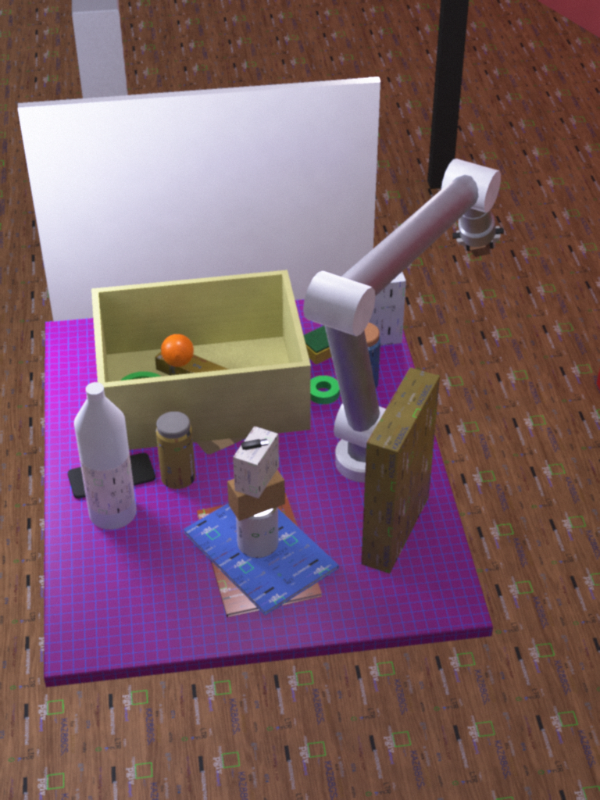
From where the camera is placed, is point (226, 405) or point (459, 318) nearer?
point (226, 405)

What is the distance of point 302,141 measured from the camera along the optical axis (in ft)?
9.819

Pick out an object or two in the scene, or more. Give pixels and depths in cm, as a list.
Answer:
- box (255,505): 228.2 cm

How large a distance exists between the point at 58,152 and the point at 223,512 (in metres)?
0.968

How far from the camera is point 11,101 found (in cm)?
524.3

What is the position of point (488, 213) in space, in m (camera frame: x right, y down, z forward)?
(0.375, -0.371, 2.652)

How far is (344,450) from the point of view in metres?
2.548

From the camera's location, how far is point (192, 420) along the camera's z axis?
8.445 feet

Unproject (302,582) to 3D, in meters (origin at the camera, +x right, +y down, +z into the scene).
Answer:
(0.005, 0.319, 2.331)

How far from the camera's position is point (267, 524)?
2.314 metres

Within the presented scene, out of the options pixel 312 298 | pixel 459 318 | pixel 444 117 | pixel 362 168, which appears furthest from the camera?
pixel 444 117

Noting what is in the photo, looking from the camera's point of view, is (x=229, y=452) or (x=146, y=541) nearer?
(x=146, y=541)

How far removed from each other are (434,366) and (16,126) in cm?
205.0

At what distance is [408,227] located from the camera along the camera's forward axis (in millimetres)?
2347

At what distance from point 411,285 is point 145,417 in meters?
1.991

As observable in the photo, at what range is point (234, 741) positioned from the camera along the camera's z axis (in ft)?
10.239

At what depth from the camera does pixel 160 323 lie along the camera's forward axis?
9.082 feet

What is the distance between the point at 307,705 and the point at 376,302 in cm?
104.5
